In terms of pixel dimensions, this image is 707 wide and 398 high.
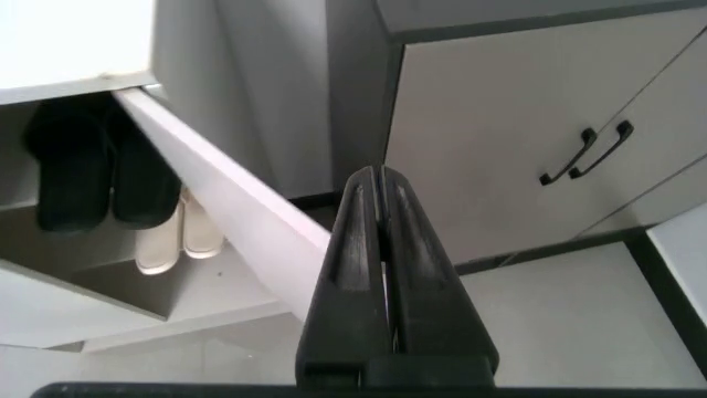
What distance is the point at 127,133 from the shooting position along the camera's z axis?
48.8 centimetres

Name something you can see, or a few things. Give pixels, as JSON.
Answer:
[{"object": "door panel", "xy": [231, 199]}]

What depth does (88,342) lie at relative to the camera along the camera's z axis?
96.4 centimetres

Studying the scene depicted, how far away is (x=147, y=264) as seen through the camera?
25.60 inches

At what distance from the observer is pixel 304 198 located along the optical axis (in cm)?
115.2
